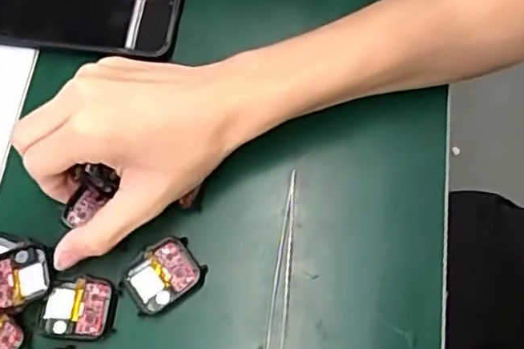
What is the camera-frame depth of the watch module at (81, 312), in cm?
37.2
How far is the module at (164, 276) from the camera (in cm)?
38.6
